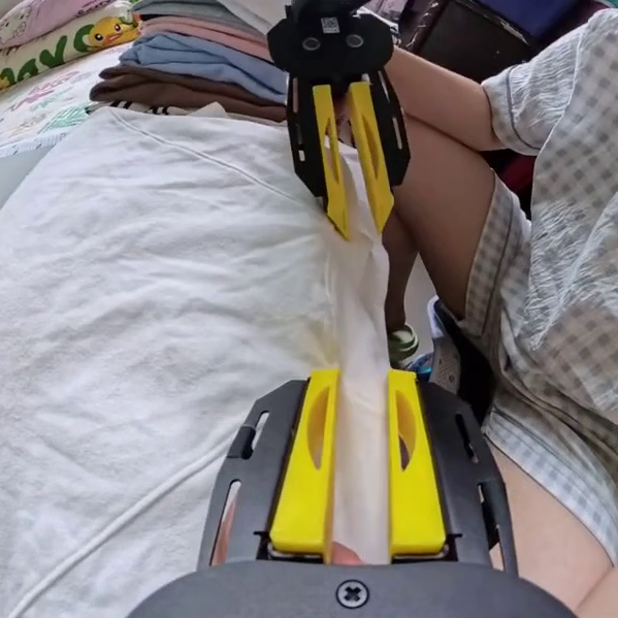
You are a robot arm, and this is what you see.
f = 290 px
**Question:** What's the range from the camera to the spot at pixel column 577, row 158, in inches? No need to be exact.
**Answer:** 6 inches.

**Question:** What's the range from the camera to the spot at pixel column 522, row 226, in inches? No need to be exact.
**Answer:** 11 inches.

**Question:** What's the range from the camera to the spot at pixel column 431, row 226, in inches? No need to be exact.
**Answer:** 13 inches.

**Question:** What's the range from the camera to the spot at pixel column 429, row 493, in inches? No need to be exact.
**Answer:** 2 inches.

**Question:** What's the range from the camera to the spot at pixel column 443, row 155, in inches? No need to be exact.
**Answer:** 11 inches.

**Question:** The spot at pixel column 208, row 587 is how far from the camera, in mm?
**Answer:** 38 millimeters.

